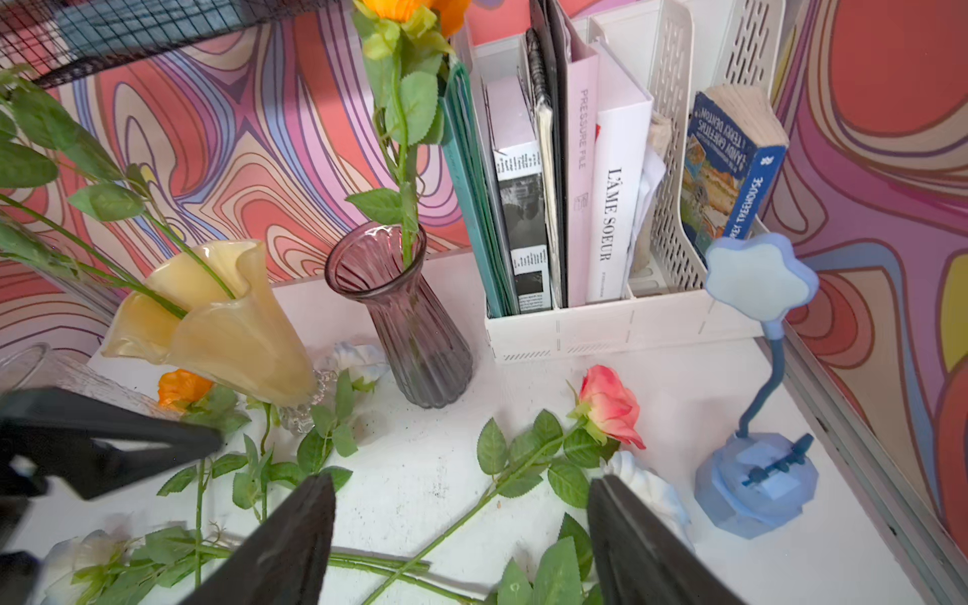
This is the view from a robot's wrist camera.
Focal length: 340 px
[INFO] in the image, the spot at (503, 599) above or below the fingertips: Below
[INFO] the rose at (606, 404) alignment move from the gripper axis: Right by 14 cm, then down by 15 cm
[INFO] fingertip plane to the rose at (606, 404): 20 cm
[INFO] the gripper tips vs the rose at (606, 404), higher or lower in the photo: Lower
